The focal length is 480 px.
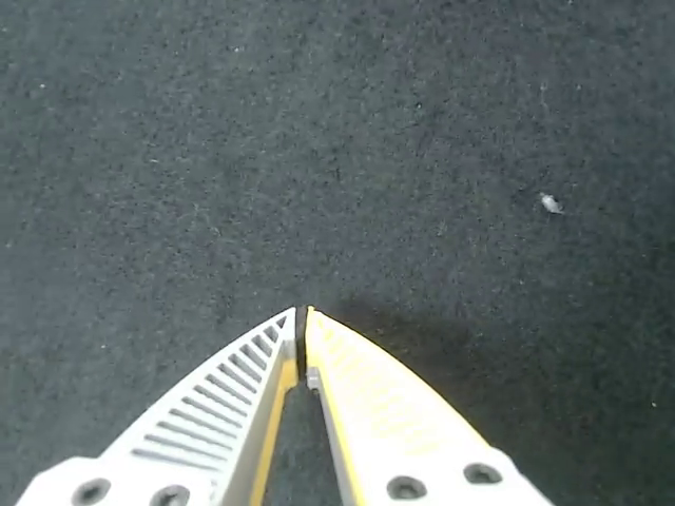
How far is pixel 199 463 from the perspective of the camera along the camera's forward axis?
76mm

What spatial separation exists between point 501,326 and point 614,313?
0.032 metres

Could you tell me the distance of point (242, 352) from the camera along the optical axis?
0.103 m

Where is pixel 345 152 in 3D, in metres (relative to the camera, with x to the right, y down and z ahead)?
(0.006, -0.029, 0.145)

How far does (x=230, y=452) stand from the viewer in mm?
78

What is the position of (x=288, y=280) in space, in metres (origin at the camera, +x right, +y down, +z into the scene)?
(-0.011, 0.010, 0.142)

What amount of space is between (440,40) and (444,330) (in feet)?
0.289

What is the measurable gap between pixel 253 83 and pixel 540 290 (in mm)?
106

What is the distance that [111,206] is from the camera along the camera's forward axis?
0.482 feet

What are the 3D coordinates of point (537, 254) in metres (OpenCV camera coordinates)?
(0.061, 0.002, 0.139)

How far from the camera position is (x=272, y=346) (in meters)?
0.106

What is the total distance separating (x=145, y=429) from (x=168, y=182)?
8.4 centimetres

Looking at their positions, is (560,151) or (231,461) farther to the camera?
(560,151)

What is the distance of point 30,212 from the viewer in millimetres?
148

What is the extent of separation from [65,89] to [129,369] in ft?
0.295

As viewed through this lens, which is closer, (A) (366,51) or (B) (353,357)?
(B) (353,357)

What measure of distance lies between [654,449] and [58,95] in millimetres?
204

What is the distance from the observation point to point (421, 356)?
5.40 inches

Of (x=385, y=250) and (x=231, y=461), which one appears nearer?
(x=231, y=461)

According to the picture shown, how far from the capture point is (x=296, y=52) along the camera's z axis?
15.0 centimetres

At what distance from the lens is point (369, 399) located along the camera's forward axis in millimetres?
92
